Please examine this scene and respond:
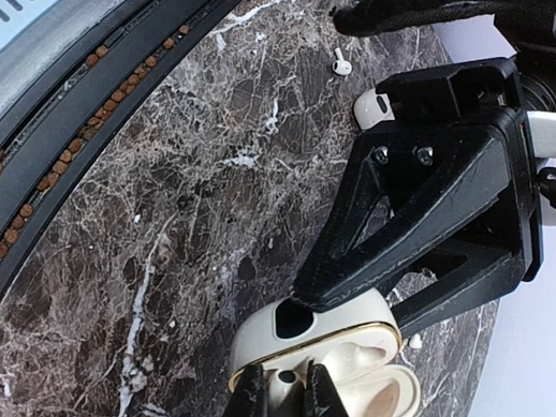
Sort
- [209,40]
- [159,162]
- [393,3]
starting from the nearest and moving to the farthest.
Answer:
[393,3] < [159,162] < [209,40]

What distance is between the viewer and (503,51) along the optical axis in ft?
1.682

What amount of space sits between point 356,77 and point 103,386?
353 millimetres

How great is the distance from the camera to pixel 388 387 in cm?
9.9

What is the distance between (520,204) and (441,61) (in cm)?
49.8

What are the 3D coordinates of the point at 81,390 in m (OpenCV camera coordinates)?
(-0.117, 0.110, 0.180)

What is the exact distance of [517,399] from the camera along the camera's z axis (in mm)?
520

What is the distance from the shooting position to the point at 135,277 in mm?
210

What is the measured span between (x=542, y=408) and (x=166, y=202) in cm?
70.3

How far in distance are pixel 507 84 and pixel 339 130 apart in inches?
9.13

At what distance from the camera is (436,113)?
127mm

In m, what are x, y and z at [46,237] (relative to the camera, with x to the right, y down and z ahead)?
(-0.128, 0.017, 0.177)

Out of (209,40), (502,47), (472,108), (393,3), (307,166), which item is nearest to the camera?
(393,3)

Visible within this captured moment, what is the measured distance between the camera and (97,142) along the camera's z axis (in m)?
0.199

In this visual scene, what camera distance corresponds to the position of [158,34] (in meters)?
0.224

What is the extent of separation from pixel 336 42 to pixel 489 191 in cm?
29.0

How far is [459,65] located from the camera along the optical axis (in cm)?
11.9

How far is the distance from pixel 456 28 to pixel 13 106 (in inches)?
24.11

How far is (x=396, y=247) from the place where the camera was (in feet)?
0.335

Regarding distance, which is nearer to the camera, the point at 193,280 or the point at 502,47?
the point at 193,280

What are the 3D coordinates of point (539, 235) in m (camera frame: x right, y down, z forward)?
(0.113, 0.013, 0.132)

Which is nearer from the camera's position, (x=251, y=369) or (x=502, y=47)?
(x=251, y=369)

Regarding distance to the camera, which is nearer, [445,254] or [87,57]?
[445,254]
